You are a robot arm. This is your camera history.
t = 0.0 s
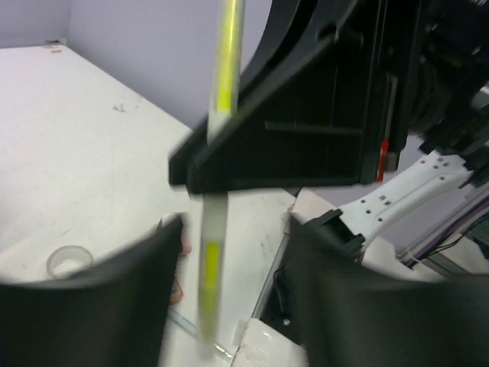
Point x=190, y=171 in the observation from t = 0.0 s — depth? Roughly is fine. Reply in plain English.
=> In camera coordinates, point x=190, y=171 in the observation from t = 0.0 s has a depth of 0.10 m.
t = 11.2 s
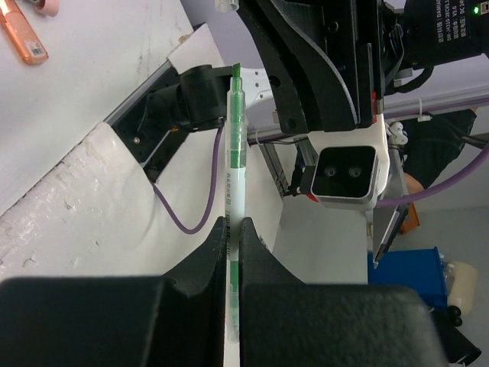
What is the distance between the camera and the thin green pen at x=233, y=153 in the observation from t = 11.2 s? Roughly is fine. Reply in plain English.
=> Looking through the camera, the thin green pen at x=233, y=153 in the observation from t = 11.2 s is about 0.13 m away.
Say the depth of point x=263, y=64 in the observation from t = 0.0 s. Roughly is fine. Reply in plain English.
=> Looking through the camera, point x=263, y=64 in the observation from t = 0.0 s is about 0.13 m away.
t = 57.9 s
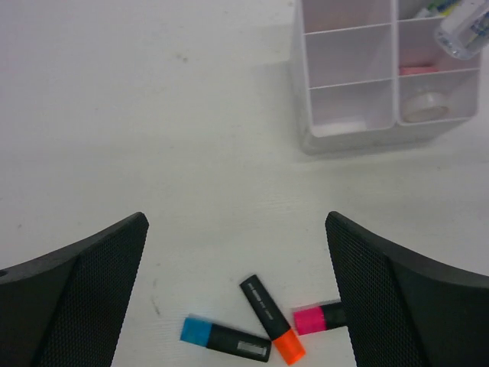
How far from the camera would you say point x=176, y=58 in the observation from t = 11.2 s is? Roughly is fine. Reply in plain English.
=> Point x=176, y=58 in the observation from t = 11.2 s is at a depth of 0.56 m.
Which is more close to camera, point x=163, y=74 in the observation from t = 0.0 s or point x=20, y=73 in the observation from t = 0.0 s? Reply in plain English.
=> Looking at point x=163, y=74 in the observation from t = 0.0 s and point x=20, y=73 in the observation from t = 0.0 s, what sits nearer the lens is point x=20, y=73 in the observation from t = 0.0 s.
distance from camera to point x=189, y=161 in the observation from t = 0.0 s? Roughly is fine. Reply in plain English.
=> The range from the camera to point x=189, y=161 in the observation from t = 0.0 s is 0.11 m.
